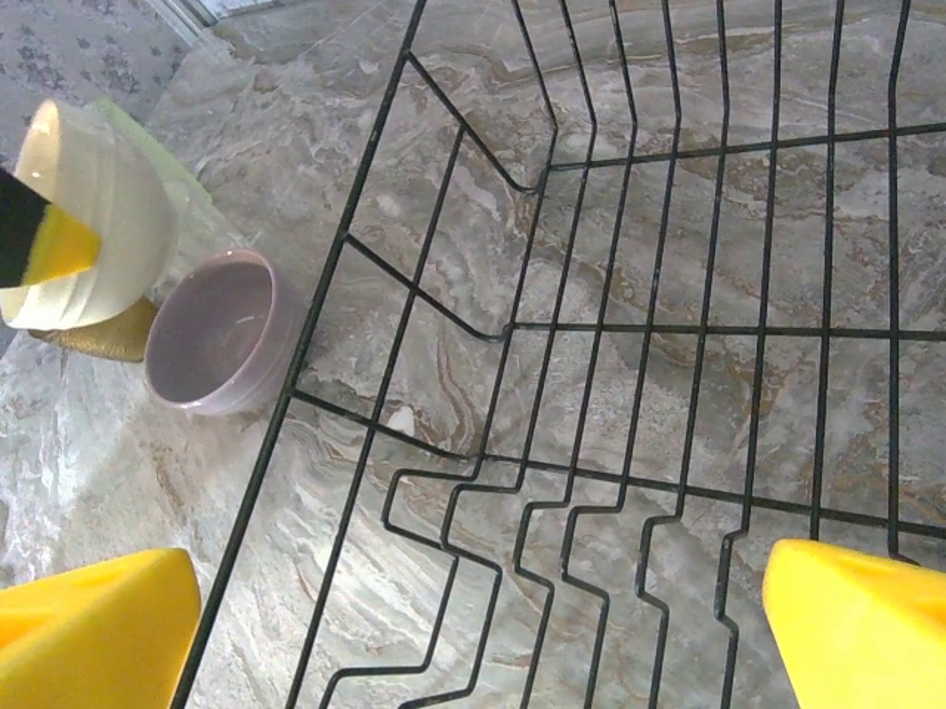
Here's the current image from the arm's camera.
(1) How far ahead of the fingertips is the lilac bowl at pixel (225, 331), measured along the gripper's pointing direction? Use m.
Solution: 0.330 m
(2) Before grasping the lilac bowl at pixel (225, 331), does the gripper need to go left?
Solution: yes
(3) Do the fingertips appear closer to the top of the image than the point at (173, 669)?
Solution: yes
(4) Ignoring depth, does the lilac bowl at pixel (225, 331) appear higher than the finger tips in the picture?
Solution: yes
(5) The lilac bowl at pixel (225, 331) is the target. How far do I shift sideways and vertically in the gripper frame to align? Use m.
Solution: 0.187 m left, 0.096 m down
